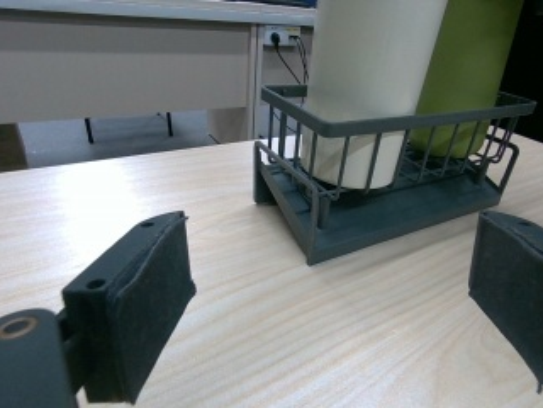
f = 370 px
the surface at (343, 189) distance from lens (meters) ... 0.266
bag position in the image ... Not in view.
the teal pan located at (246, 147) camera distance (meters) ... Can't see any teal pan.
basket pixel ... (384, 215)
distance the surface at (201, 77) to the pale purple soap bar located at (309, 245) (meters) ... Pale purple soap bar not found.
